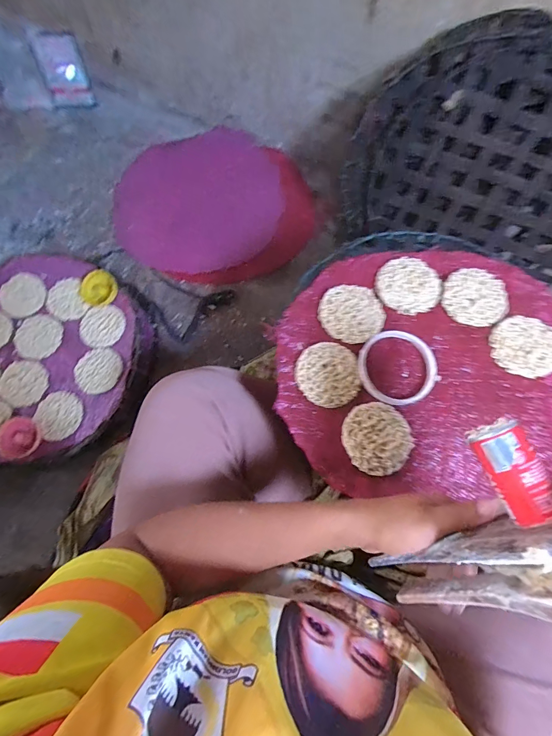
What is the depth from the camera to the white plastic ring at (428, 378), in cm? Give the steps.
Edges: (357, 369), (438, 369)
Physical size across the view ≈ 9.5 cm
Apparent size = 438 − 357 = 81 px
Focal length ≈ 360 px
Depth = focal length × physical size ÷ apparent size = 360 × 9.5 ÷ 81 = 42.2 cm
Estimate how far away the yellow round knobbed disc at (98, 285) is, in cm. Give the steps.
Edges: (79, 288), (118, 288)
Physical size across the view ≈ 6.8 cm
Apparent size = 118 − 79 = 39 px
Depth = focal length × physical size ÷ apparent size = 360 × 6.8 ÷ 39 = 62.8 cm
